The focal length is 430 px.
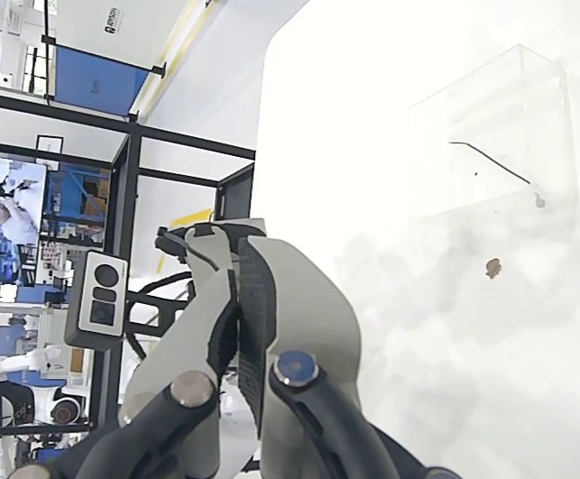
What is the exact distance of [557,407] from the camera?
0.882 feet

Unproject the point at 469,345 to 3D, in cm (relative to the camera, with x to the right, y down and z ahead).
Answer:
(13.1, 7.9, 32.9)

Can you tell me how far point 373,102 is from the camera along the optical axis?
461mm

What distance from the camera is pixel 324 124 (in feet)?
1.78

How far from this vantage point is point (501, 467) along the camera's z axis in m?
0.29

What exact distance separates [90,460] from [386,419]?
0.36 metres

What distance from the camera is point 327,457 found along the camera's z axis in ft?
0.24

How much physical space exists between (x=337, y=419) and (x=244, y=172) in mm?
1190

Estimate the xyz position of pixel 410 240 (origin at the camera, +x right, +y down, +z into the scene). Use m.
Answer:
(0.105, 0.003, 0.393)

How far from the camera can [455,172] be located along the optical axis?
359mm

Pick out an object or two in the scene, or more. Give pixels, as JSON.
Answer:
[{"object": "shallow clear tray", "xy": [555, 78]}, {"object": "loose black strand", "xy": [492, 161]}]

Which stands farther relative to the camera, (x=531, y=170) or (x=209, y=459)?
(x=531, y=170)

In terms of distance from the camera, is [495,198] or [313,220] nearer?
[495,198]

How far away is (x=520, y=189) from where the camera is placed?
30.7 centimetres

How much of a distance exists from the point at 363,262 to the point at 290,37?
1.301ft

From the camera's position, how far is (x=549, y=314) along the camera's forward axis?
28.1 centimetres

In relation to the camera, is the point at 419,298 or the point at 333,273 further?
the point at 333,273

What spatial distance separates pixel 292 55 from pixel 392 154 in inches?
11.95
